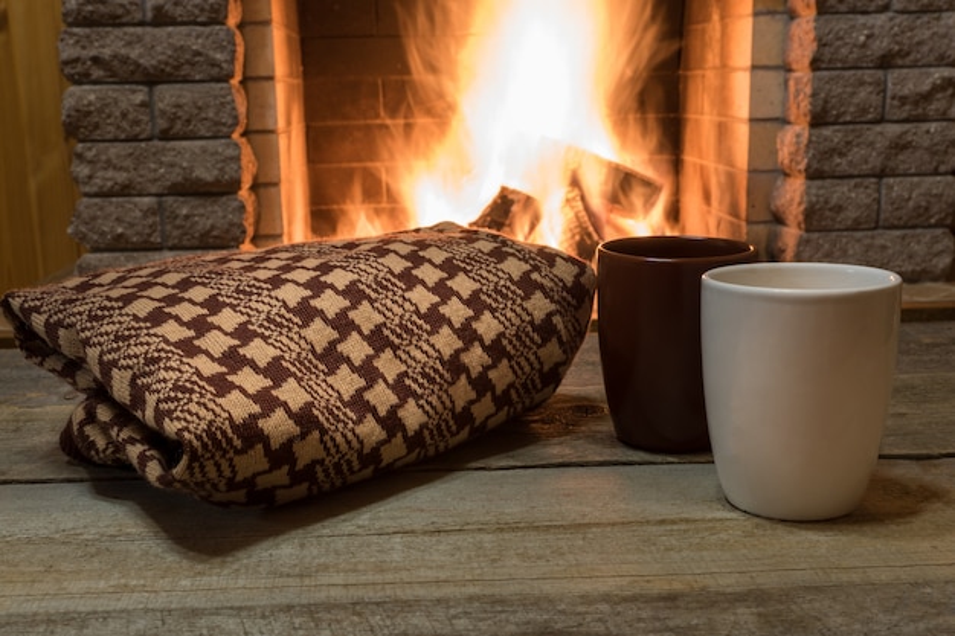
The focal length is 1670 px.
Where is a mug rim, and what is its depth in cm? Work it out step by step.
Position in the image: (801, 279)
Endpoints: (702, 278), (900, 279)
Size in pixels = √((900 − 702)² + (279 − 278)²) = 198 px
Actual size ≈ 8.8 cm
Depth = focal length × actual size ÷ size in pixels = 1670 × 8.8 ÷ 198 = 74.2 cm
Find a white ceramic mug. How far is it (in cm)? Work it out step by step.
Position in the image: (798, 382)
Endpoints: (789, 519), (804, 263)
Size in pixels = √((804 − 789)² + (519 − 263)²) = 256 px
Actual size ≈ 10.7 cm
Depth = focal length × actual size ÷ size in pixels = 1670 × 10.7 ÷ 256 = 69.8 cm
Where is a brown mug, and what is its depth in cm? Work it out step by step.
Position in the image: (656, 336)
Endpoints: (652, 450), (661, 237)
Size in pixels = √((661 − 652)² + (450 − 237)²) = 213 px
Actual size ≈ 10.0 cm
Depth = focal length × actual size ÷ size in pixels = 1670 × 10.0 ÷ 213 = 78.4 cm
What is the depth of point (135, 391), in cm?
72.2
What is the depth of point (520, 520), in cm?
72.6
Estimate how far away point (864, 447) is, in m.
0.70
